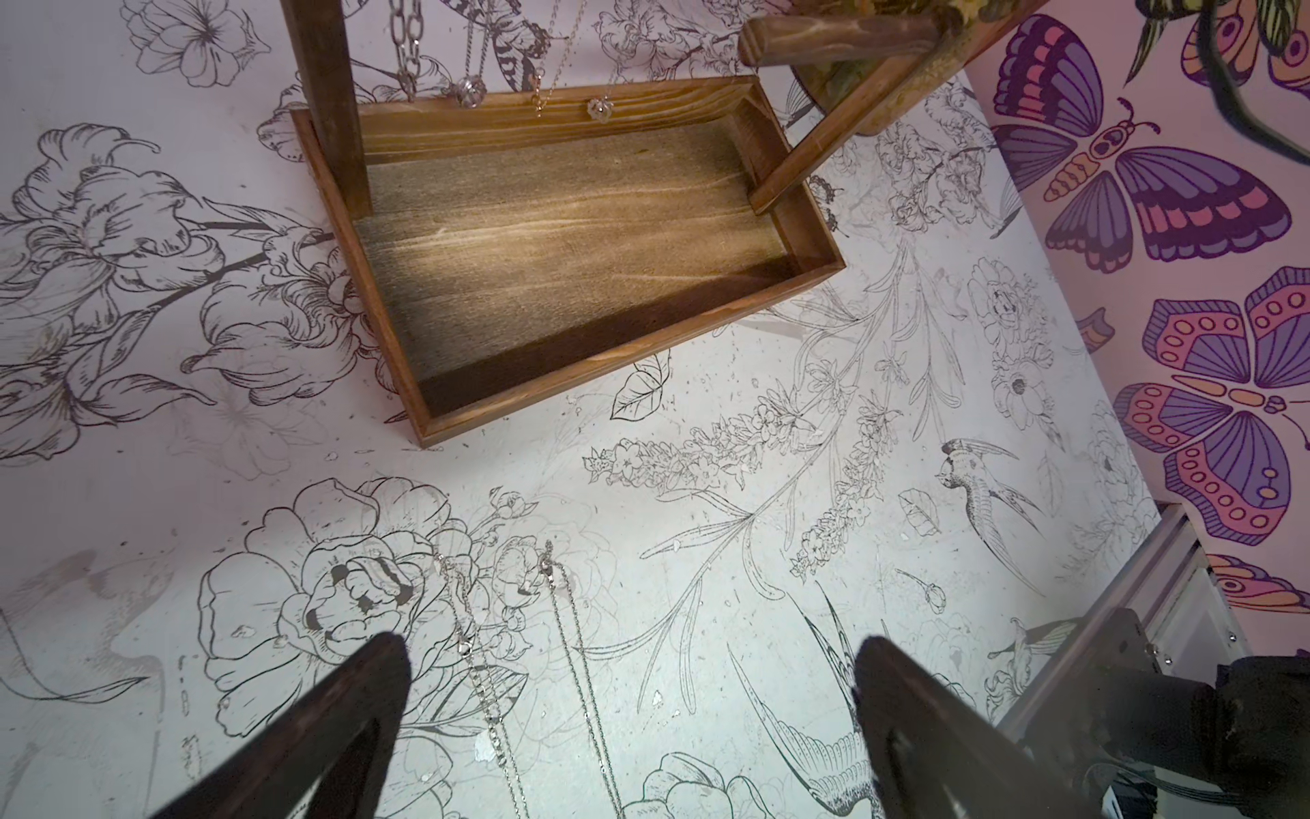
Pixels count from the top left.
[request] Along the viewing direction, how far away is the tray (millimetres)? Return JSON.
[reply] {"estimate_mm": 283}
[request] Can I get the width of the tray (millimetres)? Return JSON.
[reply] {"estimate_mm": 150}
